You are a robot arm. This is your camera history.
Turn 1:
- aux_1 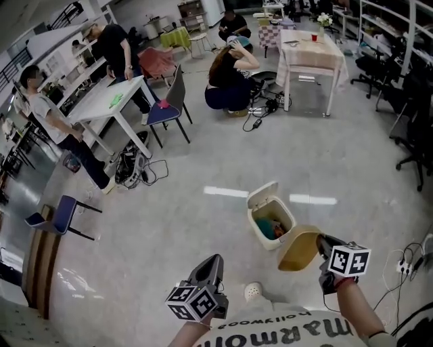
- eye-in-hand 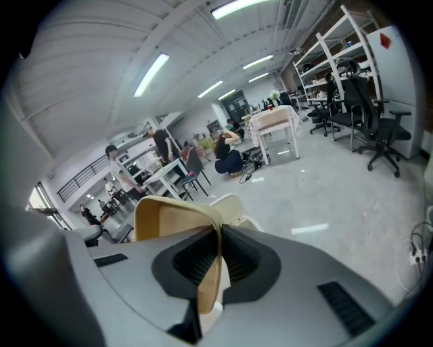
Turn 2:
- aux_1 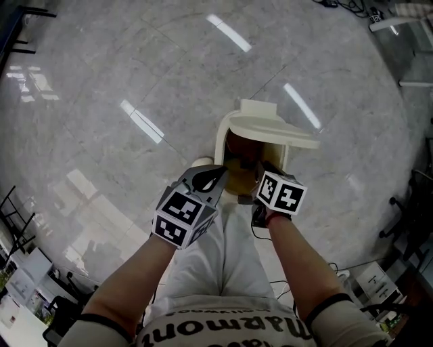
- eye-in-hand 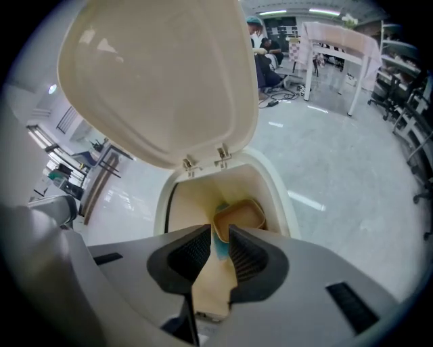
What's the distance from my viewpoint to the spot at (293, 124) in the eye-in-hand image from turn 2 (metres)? About 0.64 metres.
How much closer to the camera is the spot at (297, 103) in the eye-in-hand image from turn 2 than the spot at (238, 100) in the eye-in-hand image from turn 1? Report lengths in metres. 3.53 metres.
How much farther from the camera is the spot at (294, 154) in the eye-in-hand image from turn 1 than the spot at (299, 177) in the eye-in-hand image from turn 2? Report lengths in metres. 0.98 metres.
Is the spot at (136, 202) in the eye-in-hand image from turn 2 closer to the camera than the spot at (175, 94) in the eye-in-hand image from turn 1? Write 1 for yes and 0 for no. 1
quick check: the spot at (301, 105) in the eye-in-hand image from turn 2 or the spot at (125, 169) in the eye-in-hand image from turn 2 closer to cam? The spot at (301, 105) in the eye-in-hand image from turn 2.
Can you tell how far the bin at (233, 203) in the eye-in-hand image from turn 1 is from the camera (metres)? About 0.51 metres.
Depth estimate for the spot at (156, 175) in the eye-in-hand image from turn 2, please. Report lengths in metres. About 0.88 metres.
